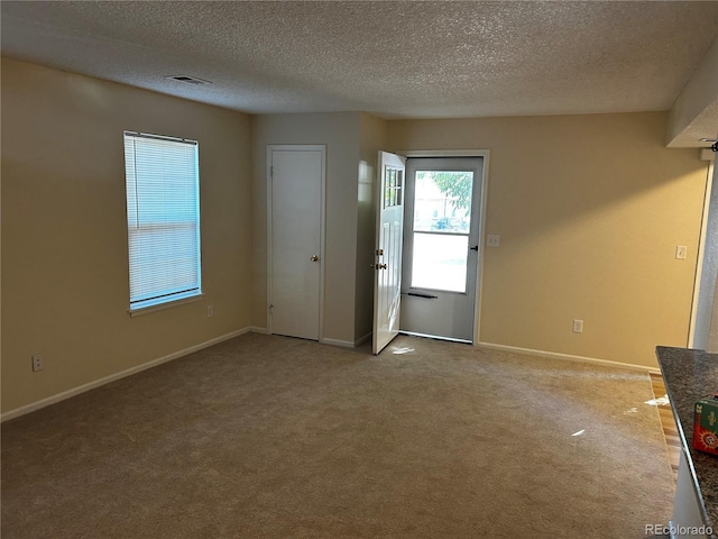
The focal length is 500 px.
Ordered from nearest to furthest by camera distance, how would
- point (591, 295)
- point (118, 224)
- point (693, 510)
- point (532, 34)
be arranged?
point (693, 510) < point (532, 34) < point (118, 224) < point (591, 295)

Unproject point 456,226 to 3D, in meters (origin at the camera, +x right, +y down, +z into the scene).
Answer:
(1.02, -0.46, 5.32)

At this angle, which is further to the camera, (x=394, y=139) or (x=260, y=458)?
(x=394, y=139)

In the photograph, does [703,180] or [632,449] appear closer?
[632,449]

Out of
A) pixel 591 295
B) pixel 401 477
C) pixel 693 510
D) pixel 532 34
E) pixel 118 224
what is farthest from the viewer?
pixel 591 295

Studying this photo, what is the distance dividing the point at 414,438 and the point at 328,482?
74 cm

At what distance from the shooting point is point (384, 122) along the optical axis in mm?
5348

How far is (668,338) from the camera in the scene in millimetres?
4543

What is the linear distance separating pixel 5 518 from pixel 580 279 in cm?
458

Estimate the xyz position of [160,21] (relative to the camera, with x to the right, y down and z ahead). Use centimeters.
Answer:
(-92, -115, 234)

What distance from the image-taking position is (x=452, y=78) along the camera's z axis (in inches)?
129

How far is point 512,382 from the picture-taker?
430cm

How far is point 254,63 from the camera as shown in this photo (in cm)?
302

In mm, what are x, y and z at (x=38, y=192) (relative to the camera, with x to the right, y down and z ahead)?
(-2146, -515, 3379)

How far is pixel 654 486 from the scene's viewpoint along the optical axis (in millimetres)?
2799

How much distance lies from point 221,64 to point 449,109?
2.21m

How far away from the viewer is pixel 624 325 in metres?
4.67

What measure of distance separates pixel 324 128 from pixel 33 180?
8.54 feet

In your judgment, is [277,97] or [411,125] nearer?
[277,97]

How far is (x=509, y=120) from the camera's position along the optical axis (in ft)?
16.0

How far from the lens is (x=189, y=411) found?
3.57m

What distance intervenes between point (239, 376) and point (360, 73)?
2.60 m

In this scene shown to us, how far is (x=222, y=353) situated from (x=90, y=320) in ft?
4.36
